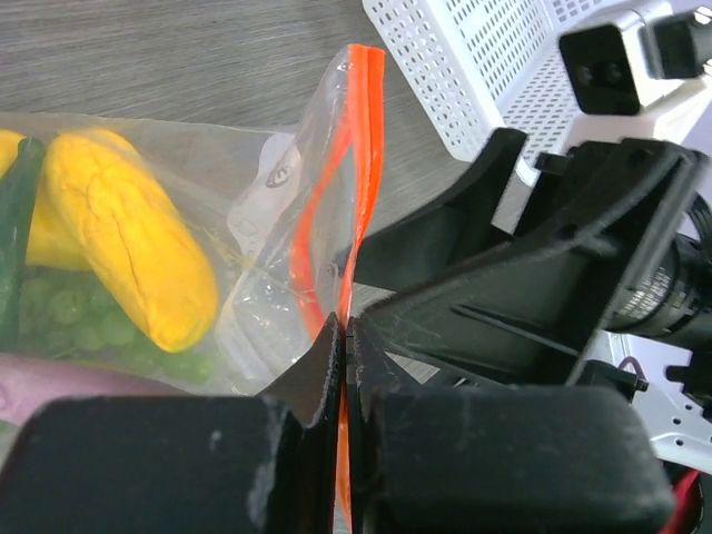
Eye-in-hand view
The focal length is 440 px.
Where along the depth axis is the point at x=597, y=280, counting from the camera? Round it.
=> From the viewpoint of this photo, the point at x=597, y=280 is 16 centimeters away.
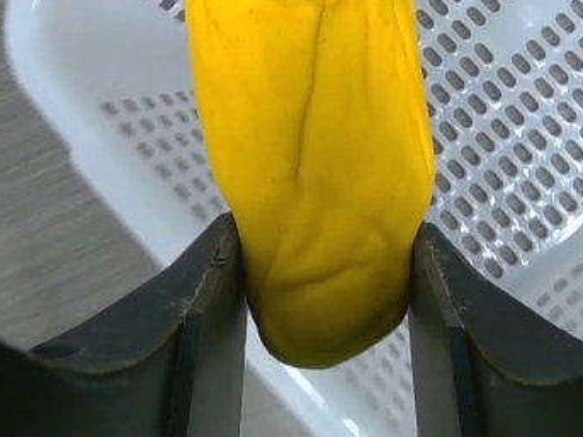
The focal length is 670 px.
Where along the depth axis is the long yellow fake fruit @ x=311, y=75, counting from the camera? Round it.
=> From the viewpoint of this photo, the long yellow fake fruit @ x=311, y=75 is 12 centimeters away.
